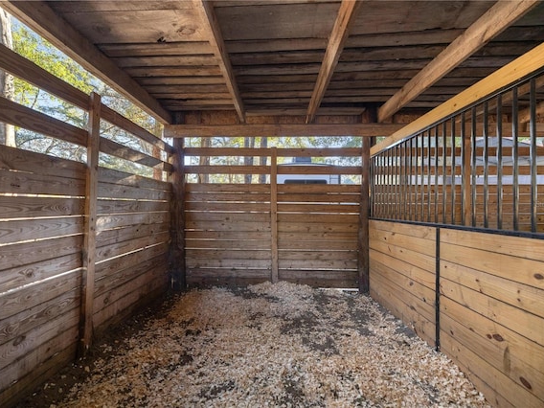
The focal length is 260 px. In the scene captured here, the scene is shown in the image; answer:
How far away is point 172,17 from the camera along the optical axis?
174cm

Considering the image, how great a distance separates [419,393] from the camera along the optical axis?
5.42ft

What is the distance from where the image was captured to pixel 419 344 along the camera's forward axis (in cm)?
218

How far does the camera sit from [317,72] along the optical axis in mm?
2463

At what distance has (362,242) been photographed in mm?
3585

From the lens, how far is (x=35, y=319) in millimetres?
1514

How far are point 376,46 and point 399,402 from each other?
8.10ft

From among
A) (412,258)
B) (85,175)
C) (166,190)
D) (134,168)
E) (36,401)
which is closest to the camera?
(36,401)

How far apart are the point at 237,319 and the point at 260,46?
249 cm

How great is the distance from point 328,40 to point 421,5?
597mm

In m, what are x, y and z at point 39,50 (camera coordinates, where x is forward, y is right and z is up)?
(4.55, -4.14, 2.74)

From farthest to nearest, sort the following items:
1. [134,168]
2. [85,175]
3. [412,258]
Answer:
[134,168], [412,258], [85,175]

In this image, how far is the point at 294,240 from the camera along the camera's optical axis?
367cm

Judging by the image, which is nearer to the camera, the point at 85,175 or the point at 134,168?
the point at 85,175

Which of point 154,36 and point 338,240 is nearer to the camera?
point 154,36

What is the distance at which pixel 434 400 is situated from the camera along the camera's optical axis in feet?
5.22

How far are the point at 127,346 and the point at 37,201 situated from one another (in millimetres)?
1319

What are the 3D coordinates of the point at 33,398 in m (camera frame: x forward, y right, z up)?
(1.46, -1.37, -1.11)

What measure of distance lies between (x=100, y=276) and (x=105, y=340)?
1.76ft

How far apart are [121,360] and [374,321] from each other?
7.45ft

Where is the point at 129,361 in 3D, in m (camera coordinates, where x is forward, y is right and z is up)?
(1.90, -1.05, -1.16)

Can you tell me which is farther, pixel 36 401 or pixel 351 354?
pixel 351 354

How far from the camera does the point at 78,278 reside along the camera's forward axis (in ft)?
6.07
